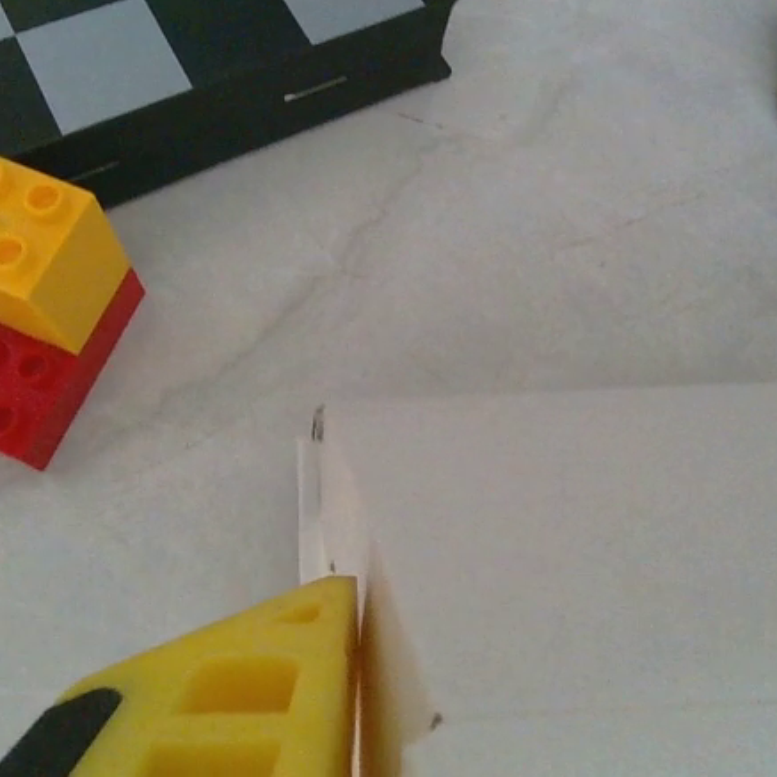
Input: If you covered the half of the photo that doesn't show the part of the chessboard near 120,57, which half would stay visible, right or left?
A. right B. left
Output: B
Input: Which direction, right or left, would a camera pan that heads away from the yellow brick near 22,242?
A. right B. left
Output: A
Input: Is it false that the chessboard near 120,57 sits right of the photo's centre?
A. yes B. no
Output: A
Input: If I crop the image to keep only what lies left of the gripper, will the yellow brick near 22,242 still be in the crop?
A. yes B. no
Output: A
